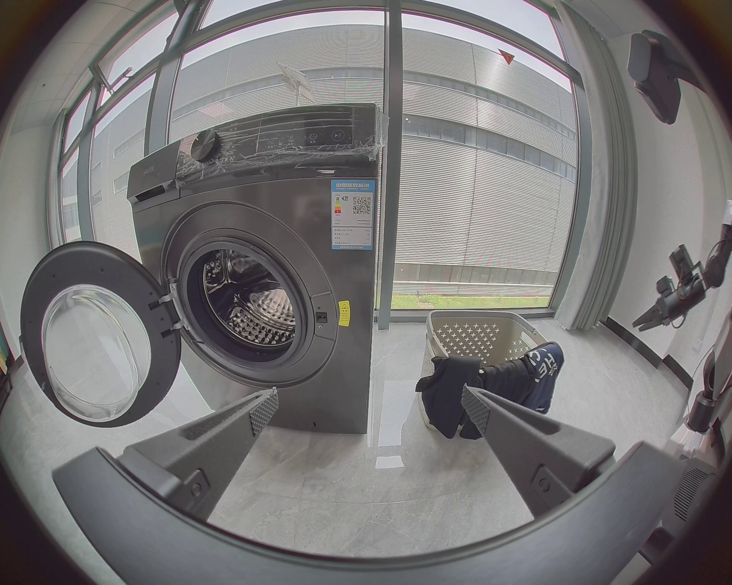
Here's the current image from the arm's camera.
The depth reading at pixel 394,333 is 1.119 meters.
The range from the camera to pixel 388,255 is 0.973 meters.
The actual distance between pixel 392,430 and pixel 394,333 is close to 0.585 meters.
